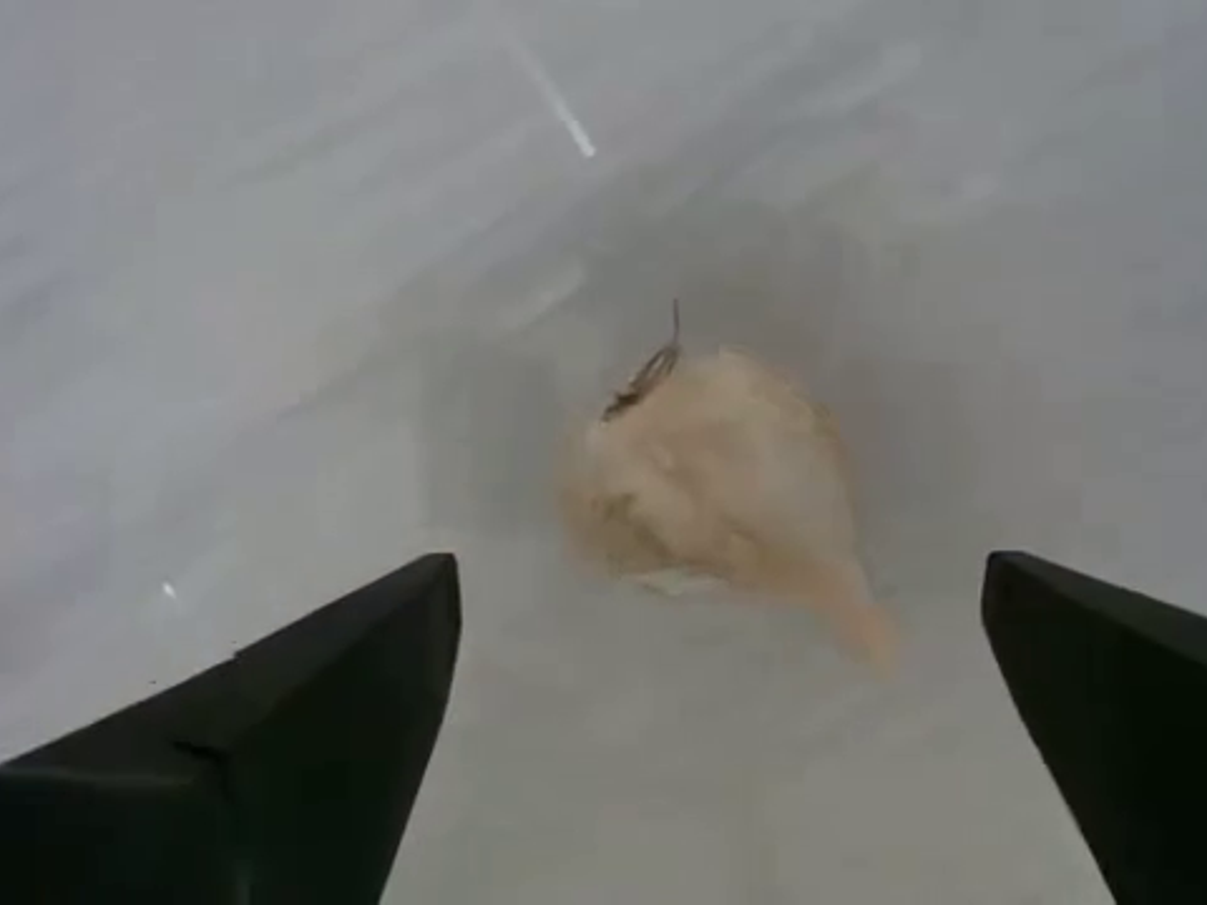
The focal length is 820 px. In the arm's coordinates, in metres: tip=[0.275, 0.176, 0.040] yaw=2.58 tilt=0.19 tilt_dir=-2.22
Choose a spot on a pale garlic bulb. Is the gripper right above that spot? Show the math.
Pale garlic bulb: at (707, 468)
Going straight down, the gripper lands at: (710, 568)
Offset right in the image ≈ 0.000 m
Offset up in the image ≈ 0.015 m
Image right, in the arm's axes = (cos(yaw), sin(yaw)) = (cos(2.58), sin(2.58)) = (-0.846, 0.533)
Image up, in the arm's axes = (-sin(yaw), cos(yaw)) = (-0.533, -0.846)
Move = offset right × image right + offset up × image up = 0.000 × (-0.846, 0.533) + 0.015 × (-0.533, -0.846) = (-0.008, -0.013) m
New position = tip + move = (0.275, 0.176) + (-0.008, -0.013) = (0.267, 0.163) m
Distance to move = √((-0.008)² + (-0.013)²) = 0.015 m
Lined up (within 0.02 m)? 0.015 < 0.02, so yes
